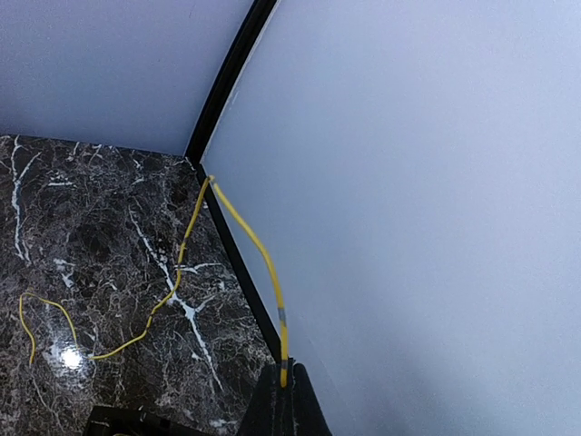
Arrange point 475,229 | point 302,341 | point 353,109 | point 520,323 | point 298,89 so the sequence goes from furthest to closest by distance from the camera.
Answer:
1. point 298,89
2. point 302,341
3. point 353,109
4. point 475,229
5. point 520,323

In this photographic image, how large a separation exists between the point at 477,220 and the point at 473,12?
0.200m

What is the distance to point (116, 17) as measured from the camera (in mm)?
398

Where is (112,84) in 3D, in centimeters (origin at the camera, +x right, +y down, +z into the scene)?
(-31.2, -24.7, 47.6)

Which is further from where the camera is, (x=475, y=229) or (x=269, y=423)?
(x=475, y=229)

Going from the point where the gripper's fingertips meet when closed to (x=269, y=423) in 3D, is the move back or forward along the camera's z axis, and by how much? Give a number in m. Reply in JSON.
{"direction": "back", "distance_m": 0.039}

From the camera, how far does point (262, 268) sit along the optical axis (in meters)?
0.435

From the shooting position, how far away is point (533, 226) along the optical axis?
0.182 meters

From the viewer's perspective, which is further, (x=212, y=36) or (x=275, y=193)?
(x=212, y=36)

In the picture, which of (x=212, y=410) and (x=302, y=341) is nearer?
(x=212, y=410)

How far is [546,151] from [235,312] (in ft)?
1.224

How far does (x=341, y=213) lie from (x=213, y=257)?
0.201 meters

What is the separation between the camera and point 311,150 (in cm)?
38.3

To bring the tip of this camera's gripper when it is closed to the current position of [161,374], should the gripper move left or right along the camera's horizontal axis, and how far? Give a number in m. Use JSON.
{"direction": "left", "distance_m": 0.122}

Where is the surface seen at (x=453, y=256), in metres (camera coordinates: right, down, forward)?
(0.145, 0.032, 0.235)

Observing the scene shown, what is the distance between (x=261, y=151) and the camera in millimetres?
470

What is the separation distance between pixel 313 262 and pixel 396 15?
0.307 meters

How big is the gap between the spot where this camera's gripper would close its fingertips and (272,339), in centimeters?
30.3

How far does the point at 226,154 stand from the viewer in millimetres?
564

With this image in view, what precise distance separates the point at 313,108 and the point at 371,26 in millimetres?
130

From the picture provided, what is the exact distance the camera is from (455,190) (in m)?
0.237

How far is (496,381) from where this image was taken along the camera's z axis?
187mm

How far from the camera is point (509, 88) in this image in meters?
0.195

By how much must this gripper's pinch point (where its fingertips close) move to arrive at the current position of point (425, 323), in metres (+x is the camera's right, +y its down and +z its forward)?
(0.128, 0.042, 0.154)

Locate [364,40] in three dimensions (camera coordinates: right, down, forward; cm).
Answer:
(9.8, -21.3, 32.1)

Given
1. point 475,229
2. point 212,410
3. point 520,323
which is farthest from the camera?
point 212,410

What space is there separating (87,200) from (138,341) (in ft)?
0.750
